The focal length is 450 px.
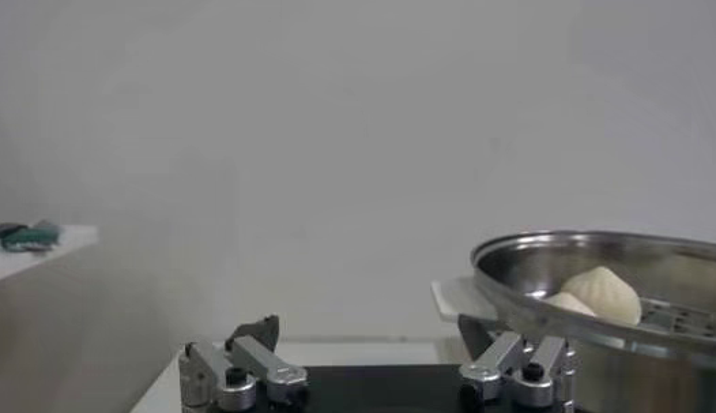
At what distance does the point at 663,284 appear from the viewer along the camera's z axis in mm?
489

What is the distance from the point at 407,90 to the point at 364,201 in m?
0.17

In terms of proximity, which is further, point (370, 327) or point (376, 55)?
point (370, 327)

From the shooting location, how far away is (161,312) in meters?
0.72

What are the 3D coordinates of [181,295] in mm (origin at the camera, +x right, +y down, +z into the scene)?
(-288, 144, 718)

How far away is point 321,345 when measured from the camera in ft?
2.32

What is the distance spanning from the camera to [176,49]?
0.65 meters

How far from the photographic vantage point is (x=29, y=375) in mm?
736

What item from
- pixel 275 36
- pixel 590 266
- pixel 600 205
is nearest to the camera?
pixel 590 266

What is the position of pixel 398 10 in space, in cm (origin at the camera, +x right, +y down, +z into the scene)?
(5.7, -27.7, 64.0)

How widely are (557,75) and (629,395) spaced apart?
1.660ft

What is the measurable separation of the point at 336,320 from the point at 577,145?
461 mm

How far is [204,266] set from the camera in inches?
27.94

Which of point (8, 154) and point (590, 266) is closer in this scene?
point (590, 266)

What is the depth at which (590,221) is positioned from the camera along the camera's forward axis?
70.0cm

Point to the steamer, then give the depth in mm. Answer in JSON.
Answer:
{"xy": [641, 360], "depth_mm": 269}

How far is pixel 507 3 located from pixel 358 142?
0.28 meters

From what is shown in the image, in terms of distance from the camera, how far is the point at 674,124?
0.67 m
